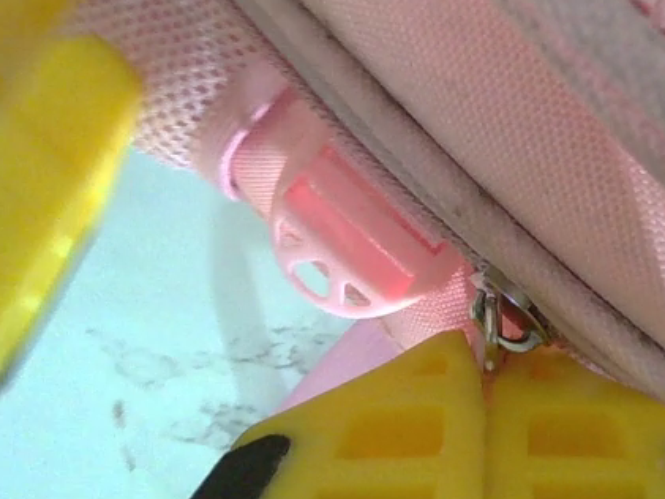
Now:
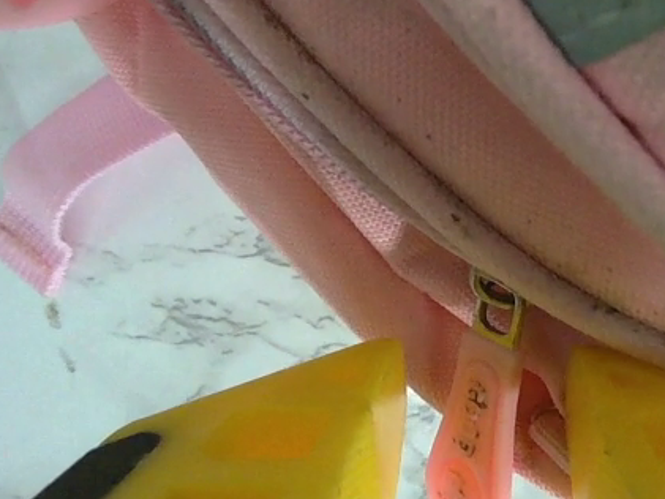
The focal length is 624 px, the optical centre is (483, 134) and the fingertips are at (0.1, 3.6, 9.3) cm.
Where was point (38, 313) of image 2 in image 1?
[108, 413]
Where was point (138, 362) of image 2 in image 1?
[187, 466]
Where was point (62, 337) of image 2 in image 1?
[125, 435]
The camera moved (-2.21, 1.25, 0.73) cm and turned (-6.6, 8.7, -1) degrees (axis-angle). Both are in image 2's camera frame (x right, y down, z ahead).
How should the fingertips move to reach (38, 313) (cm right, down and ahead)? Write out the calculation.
Match in image 1: (108, 413)
Lens distortion: small
Corrected for the turn = (108, 413) rotated by (6.6, -8.7, 1) degrees = (-18, 348)
Shift in x = -18 - 38 = -56 px
Pixels from centre = -18 - 483 = -501 px
Depth = (focal length * move right - pixels from centre * move ahead) / shift = (624 * (-2.21) - (-501) * 0.73) / (-56) = (-1379.04 - (-365.73)) / (-56) = -1013.31 / (-56) = 18.1 cm
Right of the camera: about -13.1 cm
Down from the camera: about 5.2 cm
Offset = (right, down, depth) - fingertips = (-13.1, 5.2, 18.1) - (0.1, 3.6, 9.3) = (-13.2, 1.6, 8.8) cm
Between the fingers? no
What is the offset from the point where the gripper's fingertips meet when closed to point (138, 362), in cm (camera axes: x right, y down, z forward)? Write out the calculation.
Match in image 1: (187, 466)
Lens distortion: small
Corrected for the turn = (187, 466) rotated by (6.6, -8.7, 1) degrees = (76, 397)
Shift in x = 76 - 138 = -62 px
Pixels from centre = 76 - 483 = -407 px
Depth = (focal length * move right - pixels from centre * move ahead) / shift = (624 * (-2.21) - (-407) * 0.73) / (-62) = (-1379.04 - (-297.11)) / (-62) = -1081.93 / (-62) = 17.5 cm
Right of the camera = (x - centre x) * depth / focal length = (138 - 483) * 17.5 / 624 = -9.7 cm
Down from the camera = (y - centre y) * depth / focal length = (362 - 134) * 17.5 / 624 = 6.4 cm
Offset = (right, down, depth) - fingertips = (-9.7, 6.4, 17.5) - (0.1, 3.6, 9.3) = (-9.8, 2.8, 8.2) cm
Between the fingers? no
